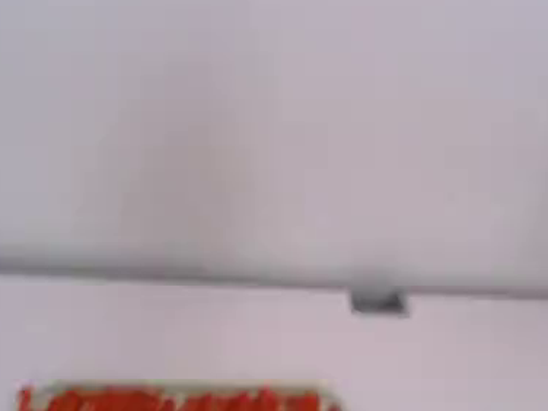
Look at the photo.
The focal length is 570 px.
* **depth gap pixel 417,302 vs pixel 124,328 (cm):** 9.2
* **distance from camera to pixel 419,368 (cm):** 54.4
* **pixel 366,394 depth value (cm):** 51.1
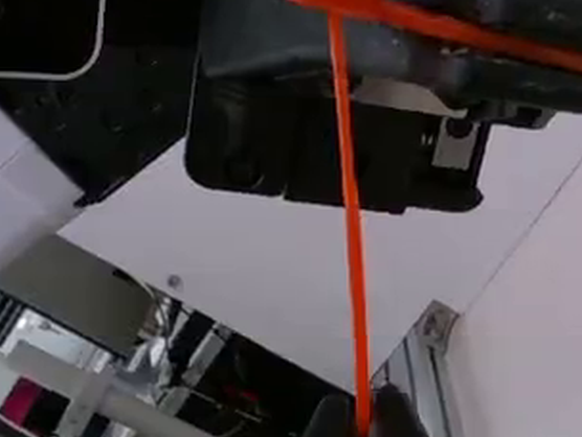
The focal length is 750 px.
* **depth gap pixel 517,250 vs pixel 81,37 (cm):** 67.2
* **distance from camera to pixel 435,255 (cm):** 82.6
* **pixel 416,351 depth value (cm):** 82.3
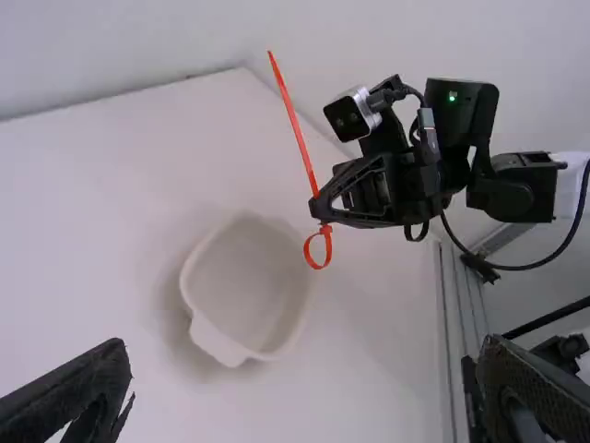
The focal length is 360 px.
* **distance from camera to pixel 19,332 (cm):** 27.6
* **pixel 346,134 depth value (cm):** 34.5
